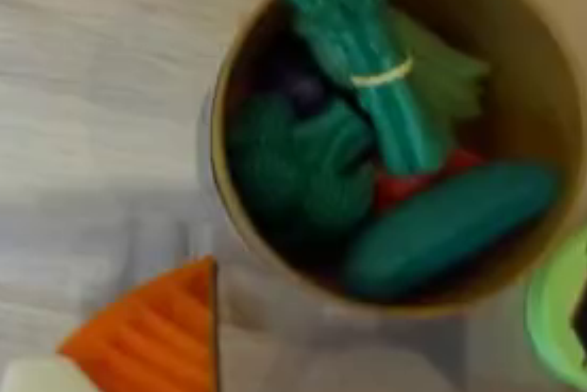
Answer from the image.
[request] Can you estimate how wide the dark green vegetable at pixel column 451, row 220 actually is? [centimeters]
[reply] approx. 3.2 centimeters
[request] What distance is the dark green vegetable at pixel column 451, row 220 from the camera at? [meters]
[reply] approx. 0.295 meters
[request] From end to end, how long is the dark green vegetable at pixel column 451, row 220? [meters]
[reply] approx. 0.093 meters
